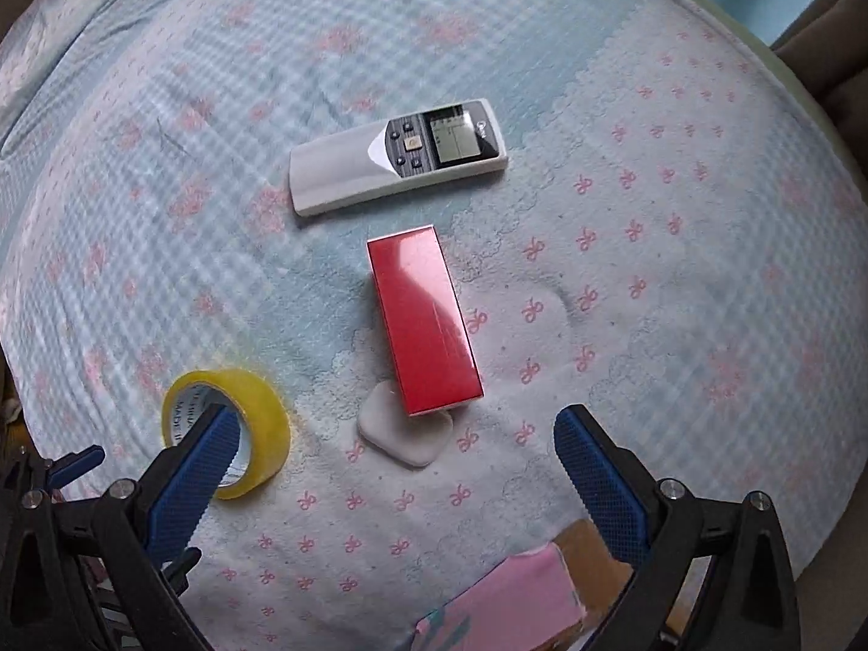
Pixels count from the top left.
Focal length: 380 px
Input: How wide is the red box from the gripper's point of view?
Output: 4.0 centimetres
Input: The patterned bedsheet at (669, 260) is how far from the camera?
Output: 20.8 centimetres
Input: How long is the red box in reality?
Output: 10.1 centimetres
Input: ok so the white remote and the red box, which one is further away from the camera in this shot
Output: the white remote
